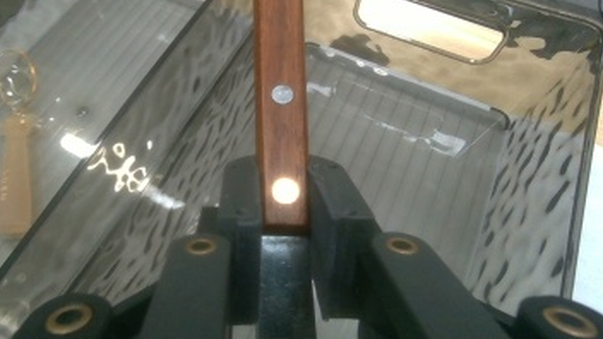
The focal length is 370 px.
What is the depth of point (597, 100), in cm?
16.4
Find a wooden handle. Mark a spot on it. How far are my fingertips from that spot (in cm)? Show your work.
Where the fingertips would meet: pixel (277, 182), depth ~ 11.2 cm
Wooden handle: pixel (12, 211), depth ~ 22.1 cm
Forward = object depth - fingertip depth = 22.1 - 11.2 = 10.9 cm
Right of the fingertips ~ -14.9 cm
Down from the fingertips ~ 2.4 cm
Total distance = sqrt(forward**2 + right**2 + down**2) = sqrt(10.9**2 + (-14.9)**2 + 2.4**2) = 18.6 cm
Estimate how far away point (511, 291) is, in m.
0.159
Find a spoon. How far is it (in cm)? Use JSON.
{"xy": [14, 67], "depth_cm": 26.3}
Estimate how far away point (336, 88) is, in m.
0.258
